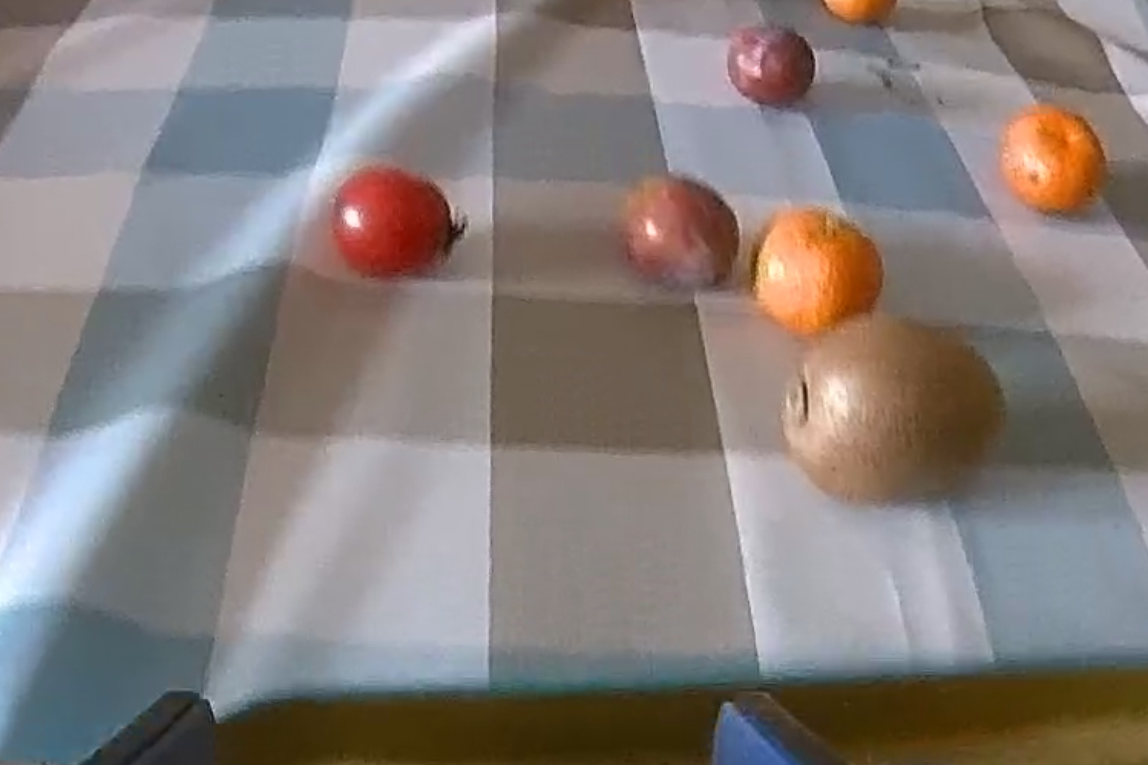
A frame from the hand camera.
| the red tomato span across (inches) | 1.5 |
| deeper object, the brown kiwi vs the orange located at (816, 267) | orange |
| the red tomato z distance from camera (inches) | 13.2 |
